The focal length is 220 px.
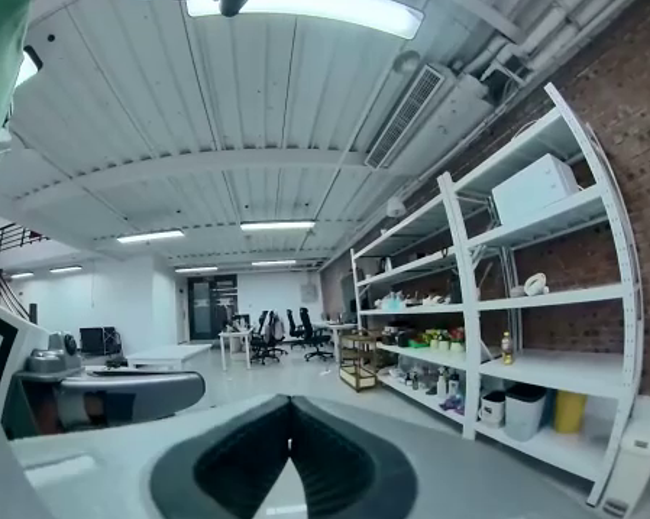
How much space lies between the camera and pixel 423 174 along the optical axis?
2.51 m

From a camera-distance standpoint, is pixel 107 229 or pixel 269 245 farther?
pixel 269 245

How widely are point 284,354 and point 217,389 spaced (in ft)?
8.63

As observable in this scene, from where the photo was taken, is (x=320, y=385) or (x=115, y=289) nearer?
(x=320, y=385)

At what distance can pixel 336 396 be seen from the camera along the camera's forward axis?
2307 millimetres

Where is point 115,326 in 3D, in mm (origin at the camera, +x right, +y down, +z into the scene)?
(-5035, 1482, 3658)

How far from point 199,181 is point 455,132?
9.757 feet

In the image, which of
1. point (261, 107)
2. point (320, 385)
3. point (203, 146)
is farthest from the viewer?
point (320, 385)

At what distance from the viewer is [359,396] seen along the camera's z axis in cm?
228.0

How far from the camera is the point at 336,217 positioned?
14.328 feet

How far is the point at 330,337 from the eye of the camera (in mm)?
4713

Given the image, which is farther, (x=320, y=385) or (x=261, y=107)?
(x=320, y=385)

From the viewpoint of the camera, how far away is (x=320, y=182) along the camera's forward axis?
312.2cm

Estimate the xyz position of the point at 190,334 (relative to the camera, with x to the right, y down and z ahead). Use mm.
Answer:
(-3310, 1820, 4533)

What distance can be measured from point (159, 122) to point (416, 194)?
121.03 inches

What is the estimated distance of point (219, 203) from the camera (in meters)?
3.17

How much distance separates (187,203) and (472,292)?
3.65 meters

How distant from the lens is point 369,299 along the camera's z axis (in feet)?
11.04

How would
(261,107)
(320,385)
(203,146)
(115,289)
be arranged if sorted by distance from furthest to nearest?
(115,289), (320,385), (203,146), (261,107)

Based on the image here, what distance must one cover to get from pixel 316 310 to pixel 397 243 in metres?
3.41

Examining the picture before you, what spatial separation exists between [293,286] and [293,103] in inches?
173.53

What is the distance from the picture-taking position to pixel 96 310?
356.8 cm

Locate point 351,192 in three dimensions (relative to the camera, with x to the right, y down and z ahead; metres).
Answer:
(0.427, -1.069, 3.510)
